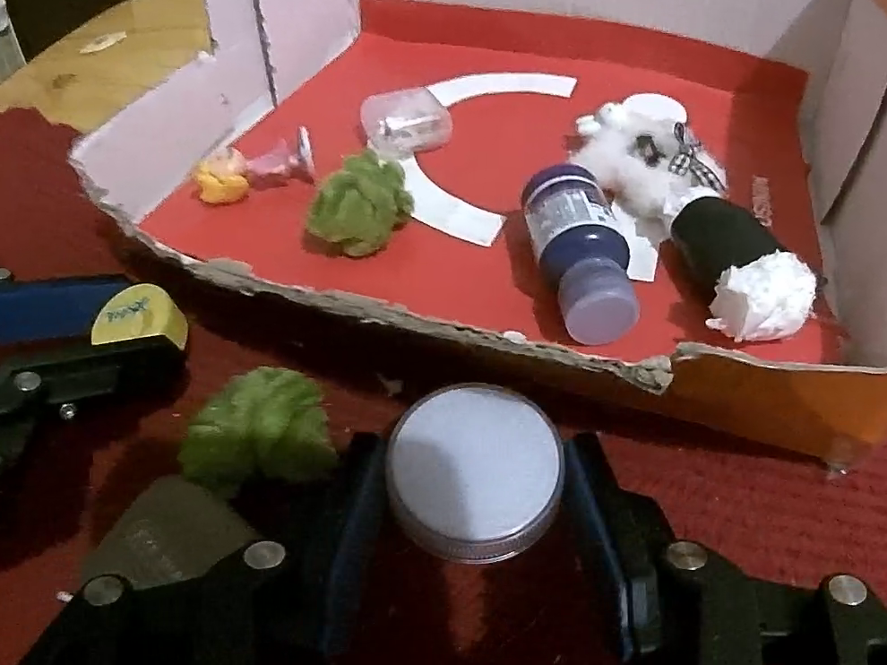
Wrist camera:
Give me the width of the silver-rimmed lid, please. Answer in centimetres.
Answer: 3.5cm
